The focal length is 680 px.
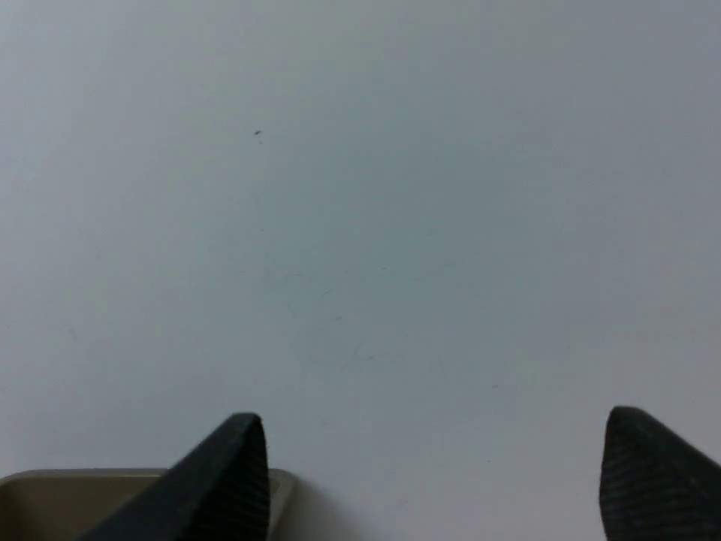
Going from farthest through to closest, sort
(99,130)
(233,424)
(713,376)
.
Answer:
(99,130) → (713,376) → (233,424)

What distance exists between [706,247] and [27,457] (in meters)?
0.64

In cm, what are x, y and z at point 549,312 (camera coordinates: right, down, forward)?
(15.4, 3.4, 54.5)

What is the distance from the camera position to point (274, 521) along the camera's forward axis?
22.05 inches

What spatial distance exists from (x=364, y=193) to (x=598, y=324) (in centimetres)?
21.7

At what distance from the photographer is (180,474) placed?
95 mm

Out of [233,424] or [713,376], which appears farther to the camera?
[713,376]

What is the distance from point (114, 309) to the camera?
62.2cm

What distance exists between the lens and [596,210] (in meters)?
0.52

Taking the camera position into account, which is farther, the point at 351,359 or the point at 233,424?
the point at 351,359

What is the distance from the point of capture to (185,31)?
547 millimetres

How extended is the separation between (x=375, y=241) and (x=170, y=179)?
178 mm

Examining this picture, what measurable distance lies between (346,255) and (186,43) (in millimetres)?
207

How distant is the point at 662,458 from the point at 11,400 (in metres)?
0.69

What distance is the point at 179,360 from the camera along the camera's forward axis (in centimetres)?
62.2

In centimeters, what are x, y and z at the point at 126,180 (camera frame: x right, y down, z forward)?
(-19.4, -7.5, 58.7)

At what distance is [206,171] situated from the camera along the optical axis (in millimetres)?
572

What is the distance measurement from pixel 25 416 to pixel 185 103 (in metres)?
0.34

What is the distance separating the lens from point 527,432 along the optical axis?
0.58 meters

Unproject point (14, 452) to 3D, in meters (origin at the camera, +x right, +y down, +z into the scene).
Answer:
(-0.333, 0.176, 0.684)

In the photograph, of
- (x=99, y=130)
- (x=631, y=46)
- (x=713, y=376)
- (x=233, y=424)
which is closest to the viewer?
(x=233, y=424)

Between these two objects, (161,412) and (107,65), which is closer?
(107,65)

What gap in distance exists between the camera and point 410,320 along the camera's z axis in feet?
1.87
